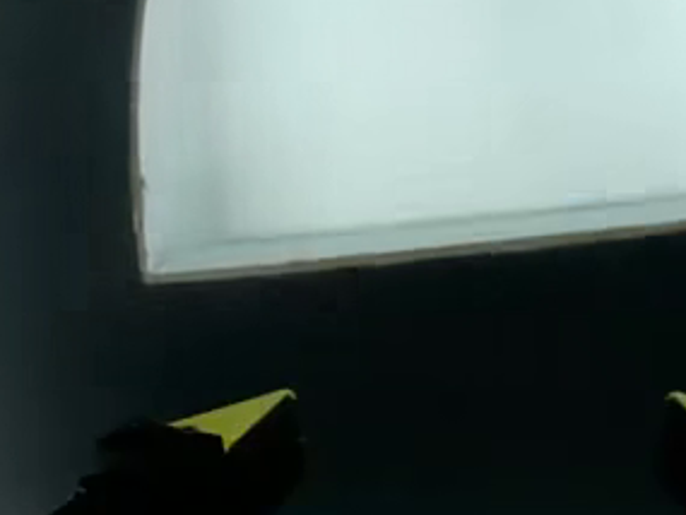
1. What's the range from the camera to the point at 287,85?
34.0 centimetres.
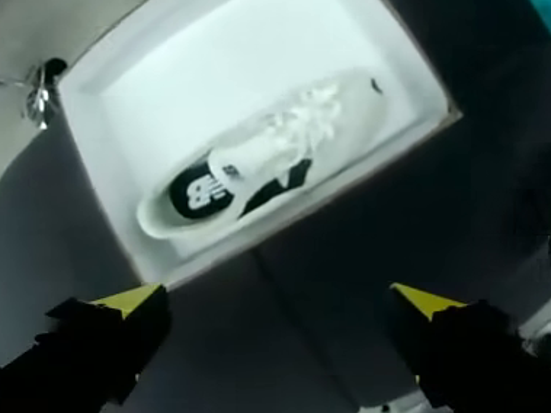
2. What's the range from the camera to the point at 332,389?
41.9 centimetres.
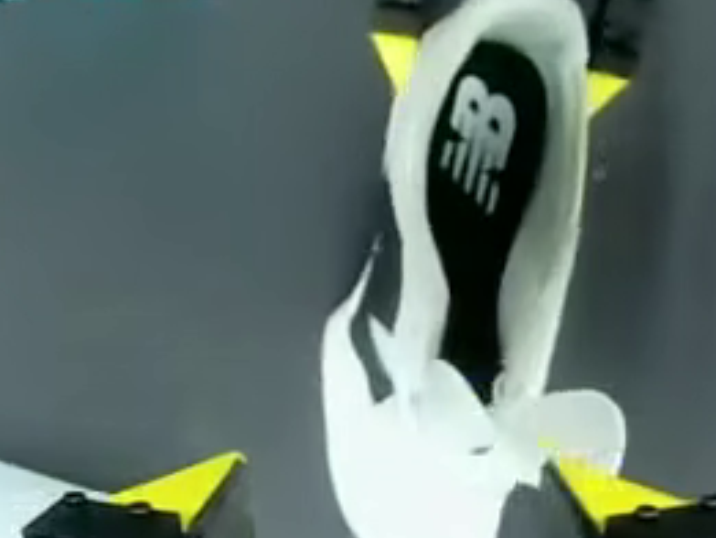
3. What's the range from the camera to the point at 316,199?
31.2 centimetres.
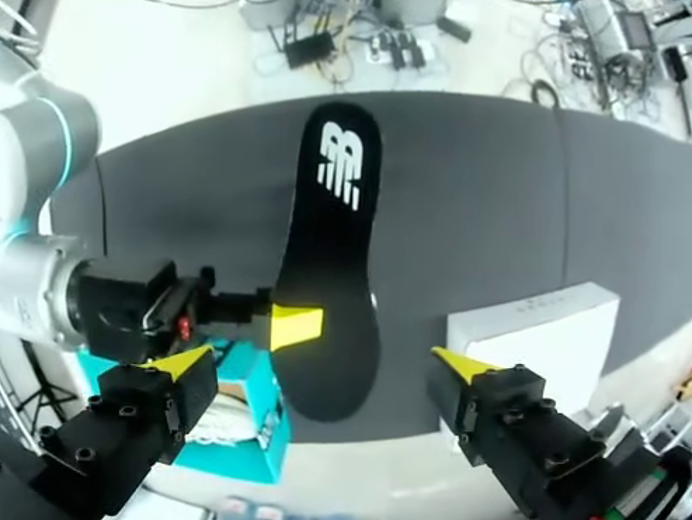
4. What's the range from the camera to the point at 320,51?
94.6 centimetres.
